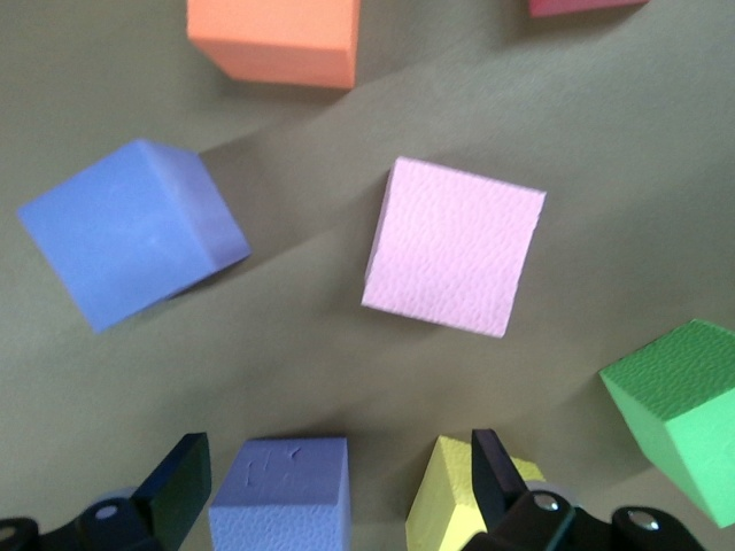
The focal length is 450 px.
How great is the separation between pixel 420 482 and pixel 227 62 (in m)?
0.246

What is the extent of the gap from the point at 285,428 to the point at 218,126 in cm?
17.1

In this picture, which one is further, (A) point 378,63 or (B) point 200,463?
(A) point 378,63

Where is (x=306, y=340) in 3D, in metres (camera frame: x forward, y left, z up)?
(0.249, 0.036, -0.035)

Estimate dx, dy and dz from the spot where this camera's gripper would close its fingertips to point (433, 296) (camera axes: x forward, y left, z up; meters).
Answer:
(0.017, -0.037, 0.052)

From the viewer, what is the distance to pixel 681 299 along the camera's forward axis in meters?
0.241

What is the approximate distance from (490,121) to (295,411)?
0.629 feet

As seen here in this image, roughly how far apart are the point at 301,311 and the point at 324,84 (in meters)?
0.118

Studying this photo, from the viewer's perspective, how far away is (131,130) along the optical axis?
230mm

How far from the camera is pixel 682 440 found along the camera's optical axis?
19.2 cm

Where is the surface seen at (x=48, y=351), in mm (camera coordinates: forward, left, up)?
(250, 183, -42)

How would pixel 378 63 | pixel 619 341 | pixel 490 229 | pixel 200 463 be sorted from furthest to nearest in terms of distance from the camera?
pixel 619 341, pixel 378 63, pixel 490 229, pixel 200 463

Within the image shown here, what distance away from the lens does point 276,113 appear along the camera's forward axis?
0.744ft

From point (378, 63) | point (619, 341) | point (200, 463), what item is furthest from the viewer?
point (619, 341)

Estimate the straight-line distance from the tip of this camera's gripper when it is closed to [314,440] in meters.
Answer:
0.102

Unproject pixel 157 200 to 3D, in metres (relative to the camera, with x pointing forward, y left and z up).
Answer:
(0.178, 0.086, 0.031)

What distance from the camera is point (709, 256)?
23.6 centimetres

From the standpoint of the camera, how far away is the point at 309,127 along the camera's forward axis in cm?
22.8

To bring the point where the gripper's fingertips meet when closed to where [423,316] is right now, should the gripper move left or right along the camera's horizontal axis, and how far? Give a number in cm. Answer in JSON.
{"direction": "right", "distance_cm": 3.3}

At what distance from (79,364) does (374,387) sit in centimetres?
16.9

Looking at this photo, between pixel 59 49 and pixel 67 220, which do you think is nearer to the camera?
pixel 67 220

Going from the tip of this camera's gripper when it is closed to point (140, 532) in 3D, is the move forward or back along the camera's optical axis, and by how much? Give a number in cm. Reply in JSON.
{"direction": "back", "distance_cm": 7.0}

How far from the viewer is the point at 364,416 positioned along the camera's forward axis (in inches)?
10.09

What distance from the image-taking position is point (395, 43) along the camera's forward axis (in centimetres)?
22.0

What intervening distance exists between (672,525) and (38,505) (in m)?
0.329

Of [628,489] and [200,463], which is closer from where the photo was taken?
[200,463]

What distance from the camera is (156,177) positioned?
17.7 cm
